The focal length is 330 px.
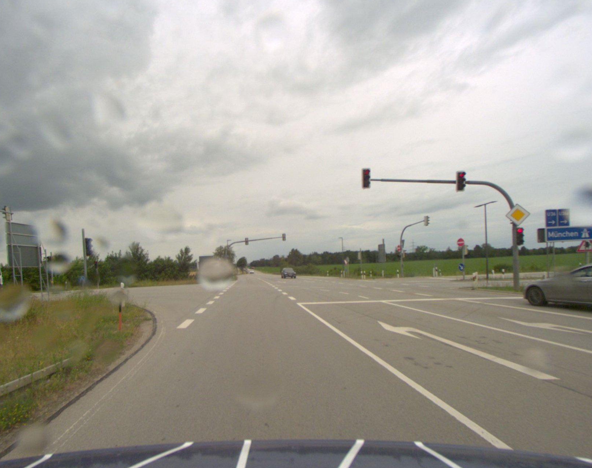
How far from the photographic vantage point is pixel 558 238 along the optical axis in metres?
19.4

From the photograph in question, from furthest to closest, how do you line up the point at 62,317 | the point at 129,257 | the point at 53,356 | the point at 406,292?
the point at 129,257 → the point at 406,292 → the point at 62,317 → the point at 53,356

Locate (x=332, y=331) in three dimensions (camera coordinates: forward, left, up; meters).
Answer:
(8.39, -0.86, -2.49)

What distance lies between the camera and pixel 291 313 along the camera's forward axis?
11635mm

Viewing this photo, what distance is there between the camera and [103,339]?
6738mm

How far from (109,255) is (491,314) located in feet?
156

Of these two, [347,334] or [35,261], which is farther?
[35,261]

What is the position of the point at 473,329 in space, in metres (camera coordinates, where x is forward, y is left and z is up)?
(8.67, -4.24, -2.40)

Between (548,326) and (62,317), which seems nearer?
(548,326)

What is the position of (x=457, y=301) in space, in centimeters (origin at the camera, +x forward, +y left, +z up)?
(1522, -674, -298)

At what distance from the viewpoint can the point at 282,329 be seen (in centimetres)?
873

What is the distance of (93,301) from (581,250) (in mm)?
26921

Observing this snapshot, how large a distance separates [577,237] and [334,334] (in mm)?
17769

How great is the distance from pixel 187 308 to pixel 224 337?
647 centimetres

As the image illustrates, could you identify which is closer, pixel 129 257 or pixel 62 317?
pixel 62 317

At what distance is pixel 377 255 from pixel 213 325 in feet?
129

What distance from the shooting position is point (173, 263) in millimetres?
51579

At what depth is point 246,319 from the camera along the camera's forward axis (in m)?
10.4

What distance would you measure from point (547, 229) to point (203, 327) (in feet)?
61.7

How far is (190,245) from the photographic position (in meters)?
55.5

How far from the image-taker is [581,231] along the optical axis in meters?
19.6

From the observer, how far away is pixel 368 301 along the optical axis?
15.2m

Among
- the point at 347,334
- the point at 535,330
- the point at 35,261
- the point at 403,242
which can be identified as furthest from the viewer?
the point at 403,242
